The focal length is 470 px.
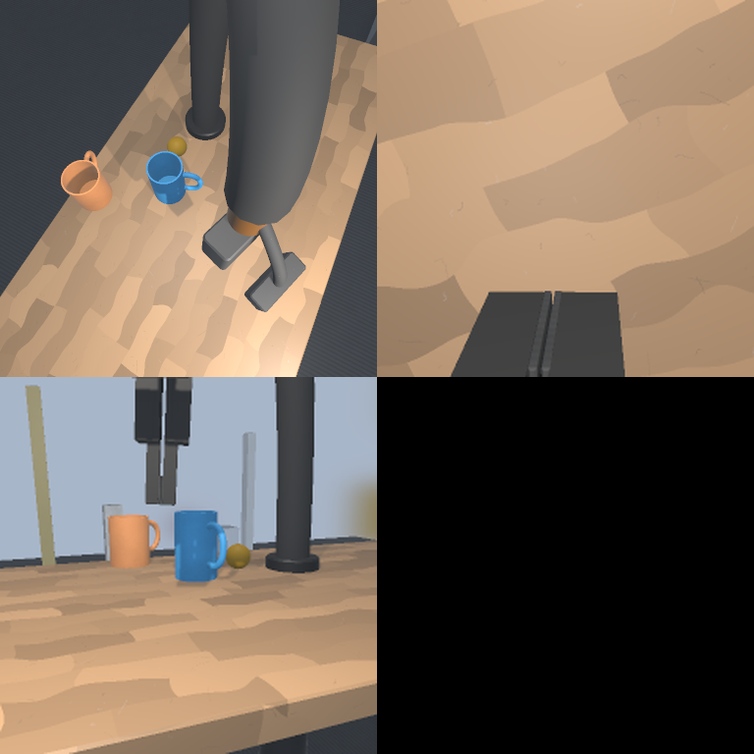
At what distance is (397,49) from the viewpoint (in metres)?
0.214

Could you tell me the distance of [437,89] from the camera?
0.218 m

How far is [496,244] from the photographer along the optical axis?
238 millimetres

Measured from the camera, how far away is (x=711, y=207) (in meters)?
0.232

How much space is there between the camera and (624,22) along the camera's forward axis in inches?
8.26

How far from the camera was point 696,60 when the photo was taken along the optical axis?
214 mm

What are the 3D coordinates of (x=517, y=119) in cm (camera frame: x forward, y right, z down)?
(22.2, -2.3, -3.3)

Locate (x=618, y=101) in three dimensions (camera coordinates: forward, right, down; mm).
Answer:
(219, 25, -41)

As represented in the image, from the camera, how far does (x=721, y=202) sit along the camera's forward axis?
0.760ft

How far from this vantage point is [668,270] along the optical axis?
24.1 cm

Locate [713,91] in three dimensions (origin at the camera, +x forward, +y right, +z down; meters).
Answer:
(0.218, 0.070, -0.046)

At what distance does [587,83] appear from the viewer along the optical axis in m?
0.217
